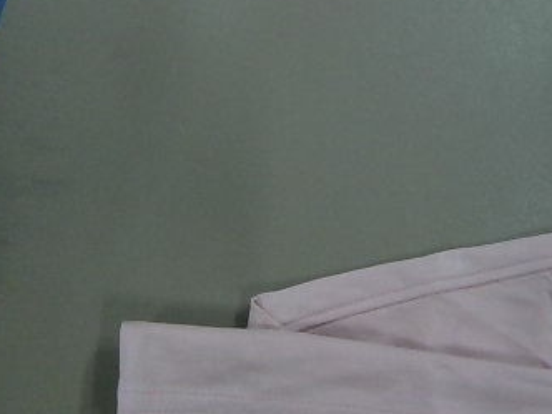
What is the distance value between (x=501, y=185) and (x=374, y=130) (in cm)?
5.6

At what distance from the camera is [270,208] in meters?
0.294

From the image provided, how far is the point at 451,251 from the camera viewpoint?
29.7 cm

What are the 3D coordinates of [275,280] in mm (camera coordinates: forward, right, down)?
(289, 0, 27)

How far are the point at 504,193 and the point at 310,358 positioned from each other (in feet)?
0.340

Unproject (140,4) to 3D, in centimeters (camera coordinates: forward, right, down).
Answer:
(30.8, -5.4, -8.1)

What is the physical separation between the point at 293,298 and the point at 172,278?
4.4cm

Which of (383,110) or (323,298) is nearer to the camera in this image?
(323,298)

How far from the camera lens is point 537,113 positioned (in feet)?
1.043

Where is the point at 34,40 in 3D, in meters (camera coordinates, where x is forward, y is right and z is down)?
(0.299, -0.092, -0.064)

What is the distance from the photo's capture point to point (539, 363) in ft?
0.957

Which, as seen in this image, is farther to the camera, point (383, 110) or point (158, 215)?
point (383, 110)

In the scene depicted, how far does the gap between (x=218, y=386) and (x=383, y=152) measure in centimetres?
10.9

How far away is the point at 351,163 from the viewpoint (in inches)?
11.92

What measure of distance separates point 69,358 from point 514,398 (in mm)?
159

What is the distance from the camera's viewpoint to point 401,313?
0.289m

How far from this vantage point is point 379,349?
28.1 cm

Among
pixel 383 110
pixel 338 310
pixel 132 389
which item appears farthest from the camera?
pixel 383 110

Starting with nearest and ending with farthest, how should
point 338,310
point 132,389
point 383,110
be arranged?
1. point 132,389
2. point 338,310
3. point 383,110

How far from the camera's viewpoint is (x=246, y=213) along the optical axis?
29.3 cm

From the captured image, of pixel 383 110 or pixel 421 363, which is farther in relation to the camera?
pixel 383 110

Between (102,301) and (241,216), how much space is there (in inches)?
2.28

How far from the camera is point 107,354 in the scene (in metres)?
0.275
